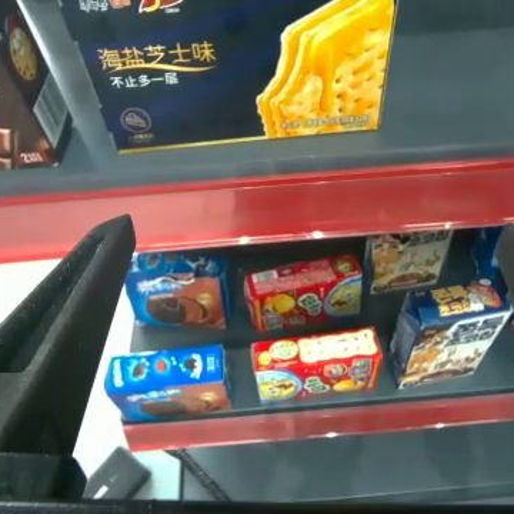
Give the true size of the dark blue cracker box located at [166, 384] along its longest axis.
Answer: 13.0 cm
